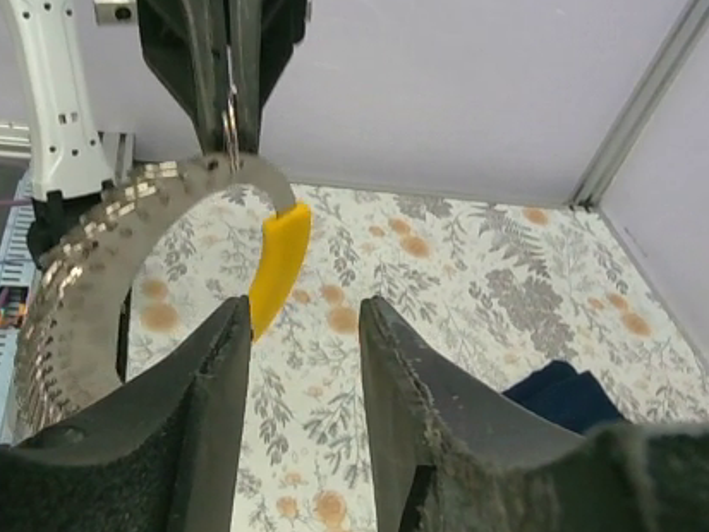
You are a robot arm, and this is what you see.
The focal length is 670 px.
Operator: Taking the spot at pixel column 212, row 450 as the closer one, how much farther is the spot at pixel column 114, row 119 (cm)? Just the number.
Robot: 78.3
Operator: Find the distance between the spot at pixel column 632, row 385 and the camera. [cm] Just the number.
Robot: 81.4
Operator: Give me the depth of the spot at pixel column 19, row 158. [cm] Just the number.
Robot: 81.6
